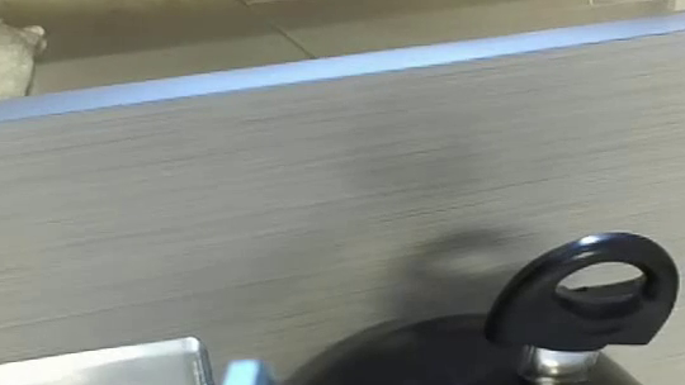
**How far off is the point at 376,95 from whoever took this picture in cm? No need to be exact. Number only.**
45

**how far away is the point at 48,142 from the camera in this shot
I need it in cm. No need to be exact. Number only.**
42

**Depth of the point at 544,317 from the viewer in cm? No need to be exact. Number only.**
39

**I need to know: is the point at 236,12 over 100 cm from the camera? (Y/N)**
N

**Estimate how far the point at 48,142 lies from the point at 560,47 in the physical scene. I need it in cm. No need to be exact. Number only.**
25

**Estimate depth: the point at 241,5. I need it in cm. No need to be exact. Number only.**
72

**I want to know how far the point at 544,137 is from the camera. I need it in cm. No need to be exact. Number only.**
49

